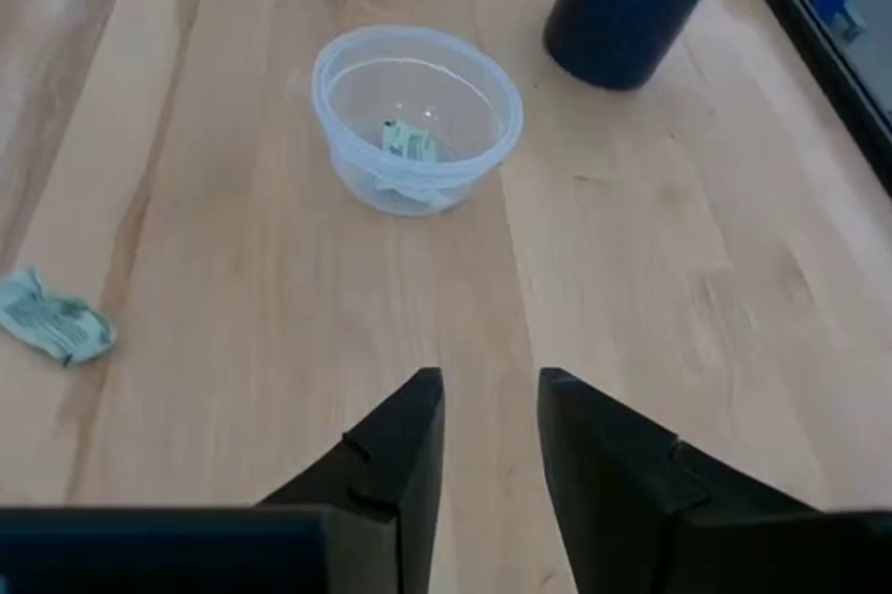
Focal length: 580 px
The green-white packet @ (57,323) closer than 50 cm to the fingertips?

yep

